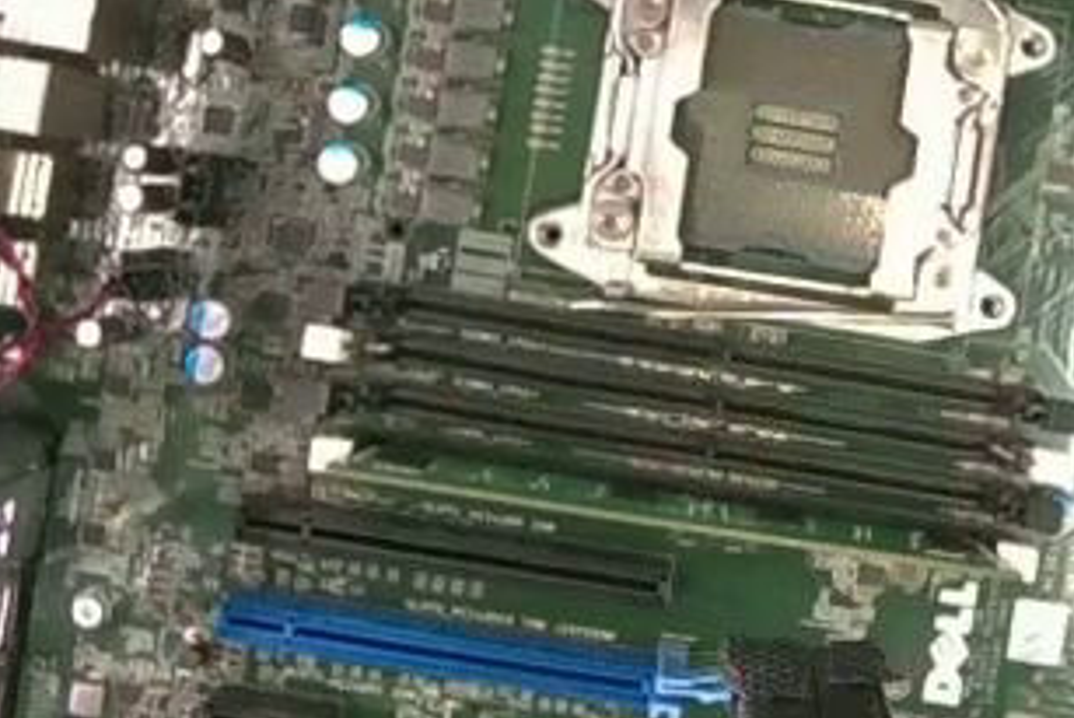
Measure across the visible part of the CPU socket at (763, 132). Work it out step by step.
Actual size ~ 8.4 cm
Opposite edges: (600, 109), (992, 165)
Size in the image = sqrt((992 - 600)**2 + (165 - 109)**2) = 396 px
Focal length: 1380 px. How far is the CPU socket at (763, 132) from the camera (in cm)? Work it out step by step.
Depth = focal length * actual size / size in the image = 1380 * 8.4 / 396 = 29.3 cm
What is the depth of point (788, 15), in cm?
29.3
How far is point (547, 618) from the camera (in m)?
0.291
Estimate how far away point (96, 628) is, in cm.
29.0
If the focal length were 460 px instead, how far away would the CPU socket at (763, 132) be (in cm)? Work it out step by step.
Depth = focal length * actual size / size in the image = 460 * 8.4 / 396 = 9.8 cm
